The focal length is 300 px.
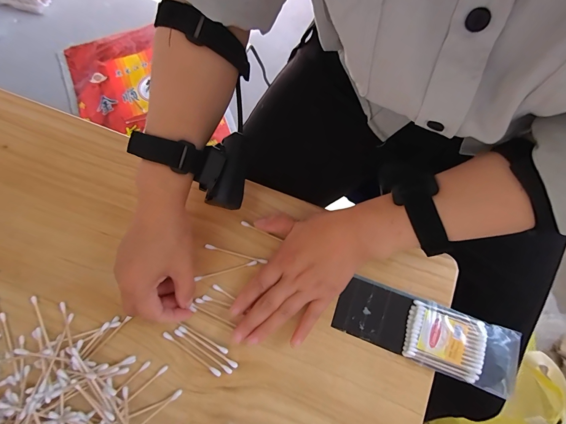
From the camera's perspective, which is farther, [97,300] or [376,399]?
[97,300]

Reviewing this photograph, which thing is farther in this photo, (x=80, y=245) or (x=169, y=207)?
(x=80, y=245)

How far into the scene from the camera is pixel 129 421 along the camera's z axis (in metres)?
0.290

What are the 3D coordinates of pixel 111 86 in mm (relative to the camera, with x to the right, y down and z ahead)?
(-565, -415, 1009)

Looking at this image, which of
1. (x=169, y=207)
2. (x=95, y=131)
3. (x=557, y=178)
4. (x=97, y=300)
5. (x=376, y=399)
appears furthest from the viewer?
(x=95, y=131)

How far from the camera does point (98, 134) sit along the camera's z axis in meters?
0.386

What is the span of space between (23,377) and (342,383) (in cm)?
31.8

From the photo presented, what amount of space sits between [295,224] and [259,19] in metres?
0.188

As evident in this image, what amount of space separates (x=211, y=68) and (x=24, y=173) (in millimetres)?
286

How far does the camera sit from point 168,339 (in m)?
0.315

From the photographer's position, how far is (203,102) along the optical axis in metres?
0.266

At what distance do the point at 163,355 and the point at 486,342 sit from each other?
0.325 metres

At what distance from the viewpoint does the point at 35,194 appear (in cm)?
36.6

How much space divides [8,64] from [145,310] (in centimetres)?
132.1

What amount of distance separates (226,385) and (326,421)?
0.103m

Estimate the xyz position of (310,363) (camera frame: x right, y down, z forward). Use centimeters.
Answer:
(2.8, 15.3, 30.7)

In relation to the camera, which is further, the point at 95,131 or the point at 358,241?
the point at 95,131

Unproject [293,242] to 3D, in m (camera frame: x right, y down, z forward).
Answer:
(0.010, 0.031, 0.304)

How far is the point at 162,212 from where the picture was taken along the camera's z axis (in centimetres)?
26.3

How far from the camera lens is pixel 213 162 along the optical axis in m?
0.269

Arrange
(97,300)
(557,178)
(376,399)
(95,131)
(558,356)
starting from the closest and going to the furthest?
(557,178) → (376,399) → (97,300) → (95,131) → (558,356)

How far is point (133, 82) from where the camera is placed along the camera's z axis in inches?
40.44

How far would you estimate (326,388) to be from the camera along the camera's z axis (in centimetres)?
30.1
